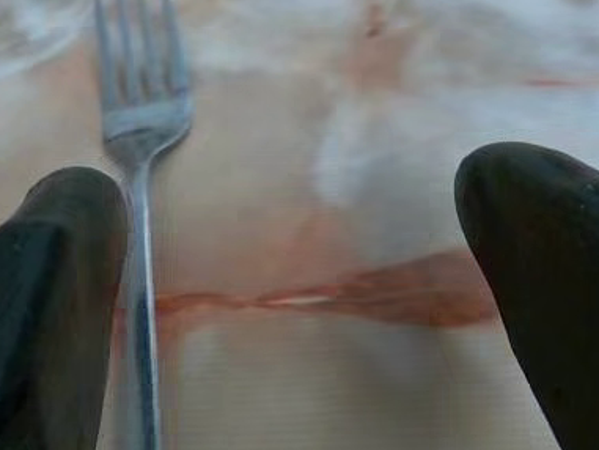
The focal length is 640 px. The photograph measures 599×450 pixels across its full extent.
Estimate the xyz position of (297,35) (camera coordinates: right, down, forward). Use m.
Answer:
(-0.001, -0.050, 0.167)

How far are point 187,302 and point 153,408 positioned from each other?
0.02 metres

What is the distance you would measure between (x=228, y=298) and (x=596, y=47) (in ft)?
0.34

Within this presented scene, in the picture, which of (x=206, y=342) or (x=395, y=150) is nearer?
(x=206, y=342)

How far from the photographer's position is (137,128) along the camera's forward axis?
15.3 cm

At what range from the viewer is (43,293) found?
62 millimetres

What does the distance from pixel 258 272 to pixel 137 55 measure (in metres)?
0.08

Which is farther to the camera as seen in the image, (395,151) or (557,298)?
(395,151)

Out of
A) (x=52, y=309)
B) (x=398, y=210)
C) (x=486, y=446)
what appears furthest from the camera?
(x=398, y=210)

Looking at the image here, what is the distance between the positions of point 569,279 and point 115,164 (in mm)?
104

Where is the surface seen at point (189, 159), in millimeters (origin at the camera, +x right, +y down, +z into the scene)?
(-26, -15, 145)

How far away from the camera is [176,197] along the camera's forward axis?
13.9 centimetres

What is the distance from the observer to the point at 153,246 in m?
0.13

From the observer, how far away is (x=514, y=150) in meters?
0.10

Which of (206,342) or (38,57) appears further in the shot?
(38,57)

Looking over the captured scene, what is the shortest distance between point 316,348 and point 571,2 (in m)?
0.11

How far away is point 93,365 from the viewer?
0.246 feet

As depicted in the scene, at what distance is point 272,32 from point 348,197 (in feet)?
0.20

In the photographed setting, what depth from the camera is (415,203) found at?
0.433ft

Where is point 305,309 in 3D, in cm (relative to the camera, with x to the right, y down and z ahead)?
(0.1, 1.6, 12.0)

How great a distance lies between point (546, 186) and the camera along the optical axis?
8.4 cm

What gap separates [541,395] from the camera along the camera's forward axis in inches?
3.50

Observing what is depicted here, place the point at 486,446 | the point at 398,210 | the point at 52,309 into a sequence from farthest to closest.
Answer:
the point at 398,210 → the point at 486,446 → the point at 52,309
